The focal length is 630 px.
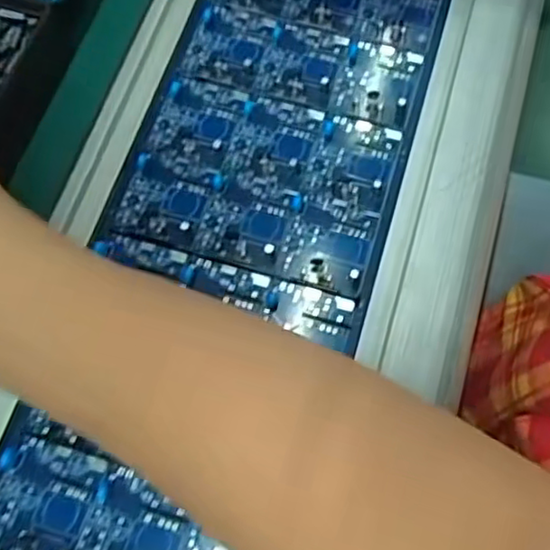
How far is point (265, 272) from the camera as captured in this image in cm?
30.8

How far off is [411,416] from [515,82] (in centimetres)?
20.5

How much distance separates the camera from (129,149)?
32.9cm

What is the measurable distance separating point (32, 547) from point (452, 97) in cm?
28.4

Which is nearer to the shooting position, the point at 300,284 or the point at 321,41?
the point at 300,284

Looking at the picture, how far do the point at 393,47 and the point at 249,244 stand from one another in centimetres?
13.6

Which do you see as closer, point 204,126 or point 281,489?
point 281,489

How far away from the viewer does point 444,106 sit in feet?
1.049

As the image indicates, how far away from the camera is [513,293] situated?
1.231 ft

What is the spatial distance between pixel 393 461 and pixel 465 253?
0.126 metres

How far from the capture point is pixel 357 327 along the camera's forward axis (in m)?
0.298

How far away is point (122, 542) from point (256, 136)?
195mm

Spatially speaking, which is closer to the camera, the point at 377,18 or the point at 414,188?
the point at 414,188

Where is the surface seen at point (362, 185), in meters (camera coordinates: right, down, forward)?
(0.045, -0.045, 0.313)

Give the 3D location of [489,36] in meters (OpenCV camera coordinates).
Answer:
(0.118, -0.131, 0.329)

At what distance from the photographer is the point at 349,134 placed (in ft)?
1.054

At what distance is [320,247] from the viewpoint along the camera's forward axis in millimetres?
309

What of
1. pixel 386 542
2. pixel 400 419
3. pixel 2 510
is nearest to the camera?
pixel 386 542

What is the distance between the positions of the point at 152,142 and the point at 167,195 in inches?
1.23

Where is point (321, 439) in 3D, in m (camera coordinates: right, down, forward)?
(0.015, 0.052, 0.207)

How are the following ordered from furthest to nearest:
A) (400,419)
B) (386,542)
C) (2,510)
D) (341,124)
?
1. (341,124)
2. (2,510)
3. (400,419)
4. (386,542)

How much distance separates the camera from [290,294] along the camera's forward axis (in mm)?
304

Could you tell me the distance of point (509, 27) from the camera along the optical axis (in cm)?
33.2
